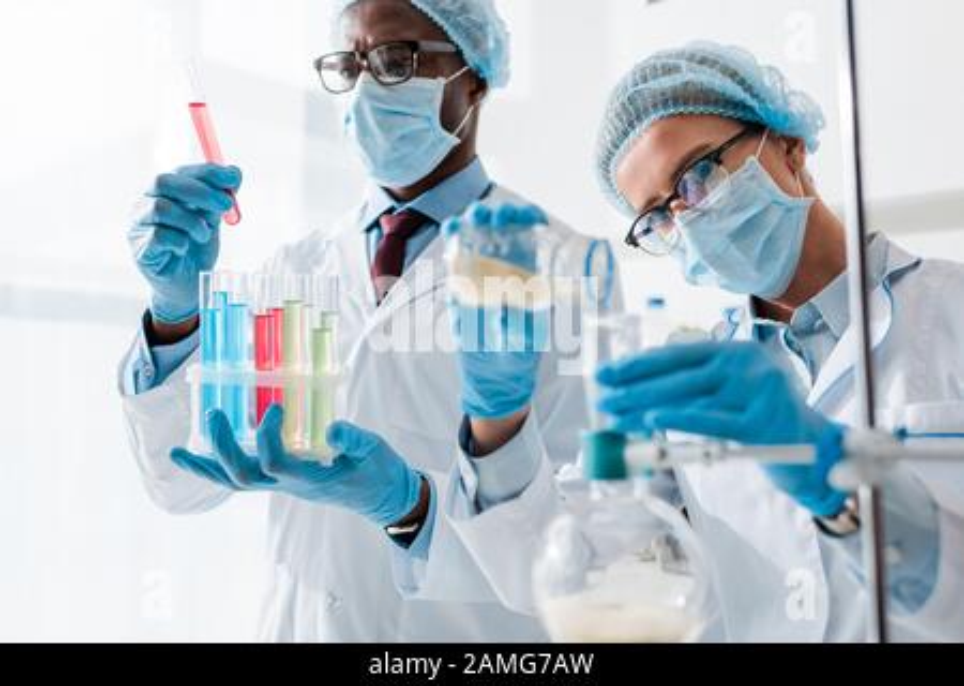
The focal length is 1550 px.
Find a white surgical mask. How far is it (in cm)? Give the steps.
Pixel: (746, 234)
Opposite edges: (690, 281), (802, 185)
Span in the image = √((802 - 690)² + (281 - 185)²) = 148 px
Actual span ≈ 12.7 cm
Distance = focal length · actual span / span in the image = 1550 · 12.7 / 148 = 133.0 cm
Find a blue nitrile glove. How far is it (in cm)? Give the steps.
Pixel: (727, 408)
Opposite edges: (603, 365), (840, 457)
Span in the image = √((840 - 603)² + (457 - 365)²) = 254 px
Actual span ≈ 16.5 cm
Distance = focal length · actual span / span in the image = 1550 · 16.5 / 254 = 100.7 cm
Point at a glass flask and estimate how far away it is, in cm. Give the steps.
Pixel: (620, 560)
Opposite edges: (588, 436), (641, 642)
Span in the image = √((641 - 588)² + (642 - 436)²) = 213 px
Actual span ≈ 13.3 cm
Distance = focal length · actual span / span in the image = 1550 · 13.3 / 213 = 96.8 cm
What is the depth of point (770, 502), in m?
1.289
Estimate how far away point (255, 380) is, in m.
1.179
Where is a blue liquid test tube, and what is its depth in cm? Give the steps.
Pixel: (211, 348)
Opposite edges: (206, 440), (213, 275)
Span in the image = √((213 - 206)² + (440 - 275)²) = 165 px
Actual span ≈ 12.8 cm
Distance = focal length · actual span / span in the image = 1550 · 12.8 / 165 = 120.2 cm
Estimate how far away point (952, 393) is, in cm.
121.2
